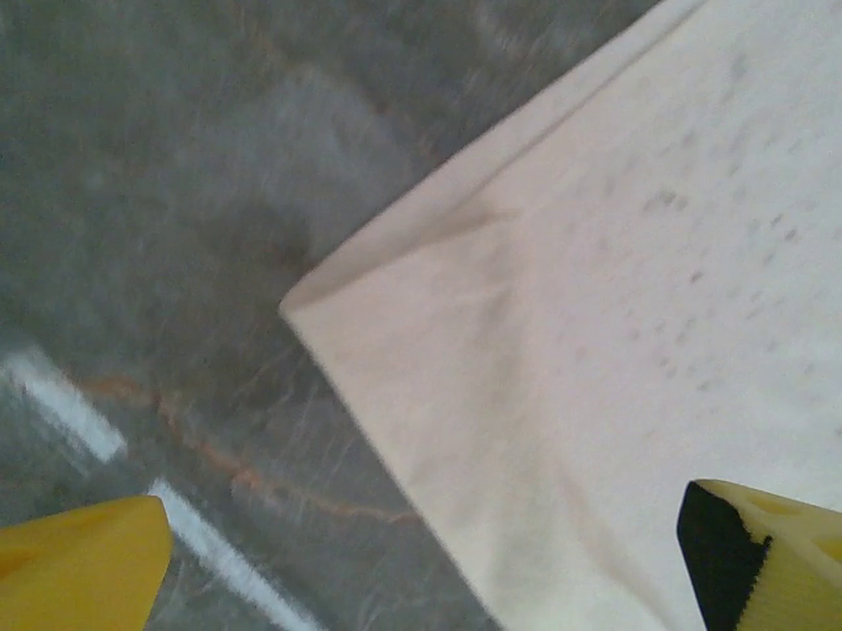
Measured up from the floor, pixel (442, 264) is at 0.0 in.
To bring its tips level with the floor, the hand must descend 3.5 in.
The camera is 6.8 in above the floor.
